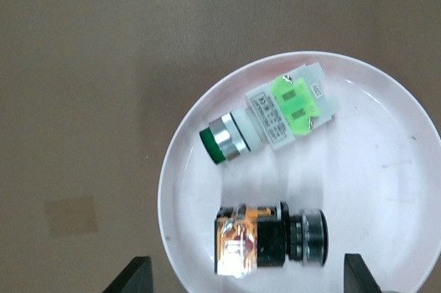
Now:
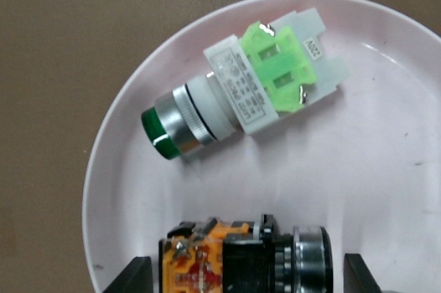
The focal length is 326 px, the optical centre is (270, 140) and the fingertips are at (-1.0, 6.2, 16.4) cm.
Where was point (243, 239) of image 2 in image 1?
[270, 219]
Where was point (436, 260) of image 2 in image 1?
[394, 232]
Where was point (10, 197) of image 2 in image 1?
[92, 190]
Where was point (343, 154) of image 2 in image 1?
[333, 159]
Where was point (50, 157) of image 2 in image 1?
[122, 161]
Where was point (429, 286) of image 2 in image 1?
[389, 250]
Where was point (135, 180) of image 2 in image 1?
[188, 177]
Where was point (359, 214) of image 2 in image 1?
[343, 200]
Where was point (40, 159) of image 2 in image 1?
[114, 162]
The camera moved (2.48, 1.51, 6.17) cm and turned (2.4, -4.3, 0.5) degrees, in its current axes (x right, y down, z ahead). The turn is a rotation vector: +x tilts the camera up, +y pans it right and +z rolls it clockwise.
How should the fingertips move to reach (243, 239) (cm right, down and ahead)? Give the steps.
Match in image 1: (270, 219)
Lens distortion: small
Corrected for the turn = (270, 219) rotated by (-2.4, 4.3, -0.5) degrees = (295, 234)
Shift in x = 295 - 243 = 52 px
Pixels from centre = 295 - 270 = 25 px
Depth = (focal length · move right - pixels from centre · move ahead) / shift = (326 · 2.48 - 25 · 6.17) / 52 = (808.48 - 154.25) / 52 = 654.23 / 52 = 12.6 cm
Right of the camera = (x - centre x) · depth / focal length = (243 - 270) · 12.6 / 326 = -1.0 cm
Down from the camera = (y - centre y) · depth / focal length = (239 - 140) · 12.6 / 326 = 3.8 cm
From the fingertips = (right, down, depth) - fingertips = (-1.0, 3.8, 12.6) - (-1.0, 6.2, 16.4) = (0.0, -2.4, -3.8) cm
Would the fingertips close on that exact spot? no
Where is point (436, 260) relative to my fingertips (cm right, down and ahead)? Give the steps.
Match in image 1: (394, 232)
Lens distortion: small, but the point shifts too little to triangulate reliably
Depth ≈ 15.0 cm
Right of the camera = (x - centre x) · depth / focal length = (436 - 270) · 15.0 / 326 = 7.6 cm
Down from the camera = (y - centre y) · depth / focal length = (260 - 140) · 15.0 / 326 = 5.5 cm
From the fingertips = (right, down, depth) - fingertips = (7.6, 5.5, 15.0) - (-1.0, 6.2, 16.4) = (8.6, -0.7, -1.4) cm
Would the fingertips close on that exact spot? no
